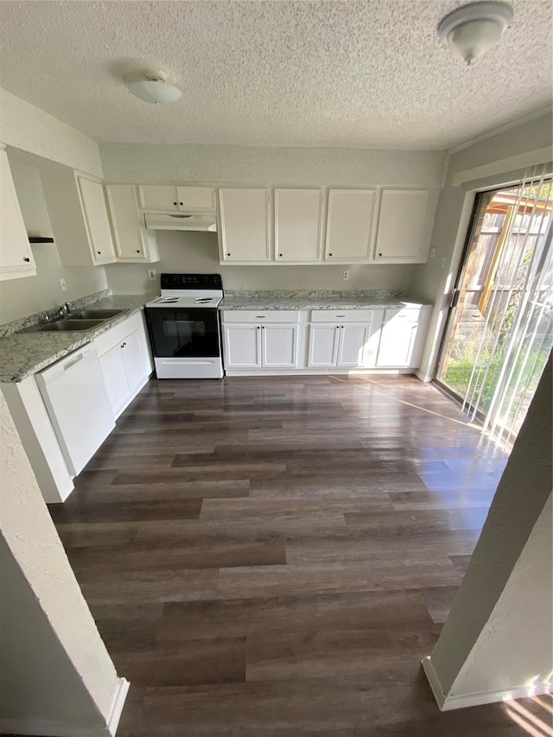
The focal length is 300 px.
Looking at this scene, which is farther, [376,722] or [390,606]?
[390,606]

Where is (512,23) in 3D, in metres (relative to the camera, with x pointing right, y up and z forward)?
(1.02, 1.49, 1.29)

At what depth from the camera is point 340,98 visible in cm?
198

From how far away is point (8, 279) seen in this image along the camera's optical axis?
6.59 feet

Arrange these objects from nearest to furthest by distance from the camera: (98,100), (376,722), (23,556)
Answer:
(23,556), (376,722), (98,100)

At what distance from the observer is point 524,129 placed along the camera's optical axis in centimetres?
222

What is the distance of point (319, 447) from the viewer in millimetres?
2422

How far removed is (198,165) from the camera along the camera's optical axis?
3031mm

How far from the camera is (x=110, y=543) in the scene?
1.65 metres

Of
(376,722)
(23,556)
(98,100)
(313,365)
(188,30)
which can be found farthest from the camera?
(313,365)

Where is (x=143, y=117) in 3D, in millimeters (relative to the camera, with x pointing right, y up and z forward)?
(-1038, 1967, 2342)

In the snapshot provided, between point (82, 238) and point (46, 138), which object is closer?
point (46, 138)

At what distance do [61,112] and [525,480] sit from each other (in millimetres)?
3513

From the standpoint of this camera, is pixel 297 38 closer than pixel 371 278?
Yes

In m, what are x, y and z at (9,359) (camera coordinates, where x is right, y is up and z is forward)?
(-1.56, 0.05, 1.75)

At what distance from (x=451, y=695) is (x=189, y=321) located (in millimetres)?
3197

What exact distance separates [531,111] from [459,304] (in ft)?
5.06

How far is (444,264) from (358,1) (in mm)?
2478

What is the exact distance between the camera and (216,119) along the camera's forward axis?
2.38m

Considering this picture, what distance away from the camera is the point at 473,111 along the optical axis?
85.4 inches

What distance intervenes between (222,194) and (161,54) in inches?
63.4

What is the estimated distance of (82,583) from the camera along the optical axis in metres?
1.46

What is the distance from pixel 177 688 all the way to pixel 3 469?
1.12 metres
